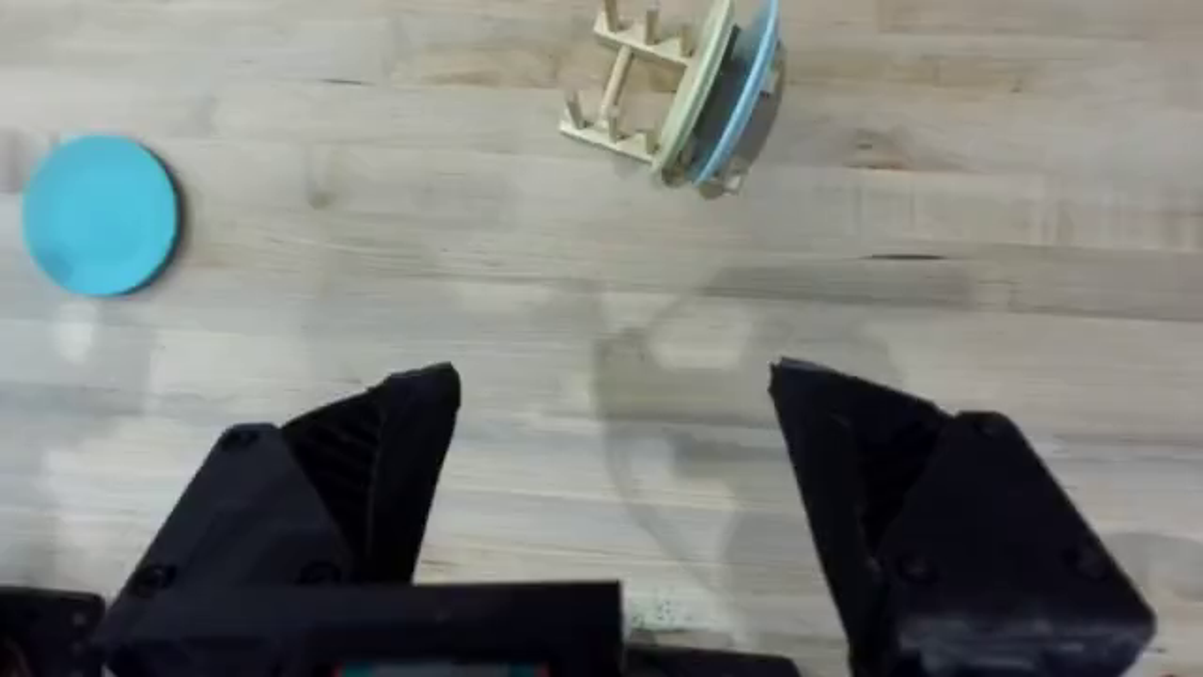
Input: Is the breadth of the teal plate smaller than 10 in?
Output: Yes.
